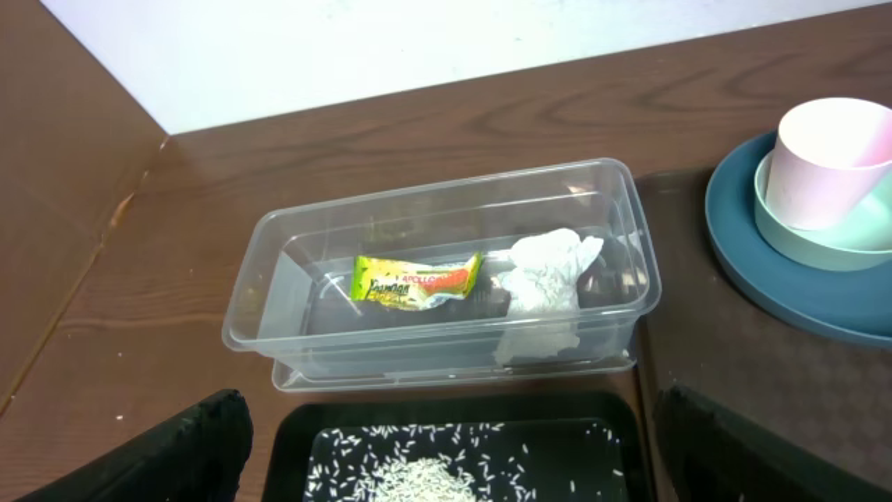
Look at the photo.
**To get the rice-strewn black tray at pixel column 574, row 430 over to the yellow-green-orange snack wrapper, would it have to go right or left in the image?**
left

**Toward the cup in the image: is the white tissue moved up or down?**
up

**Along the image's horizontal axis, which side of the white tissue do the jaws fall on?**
left

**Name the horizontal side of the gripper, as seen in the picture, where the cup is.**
right

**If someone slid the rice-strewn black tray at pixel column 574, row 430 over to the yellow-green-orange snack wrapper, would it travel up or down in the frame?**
up

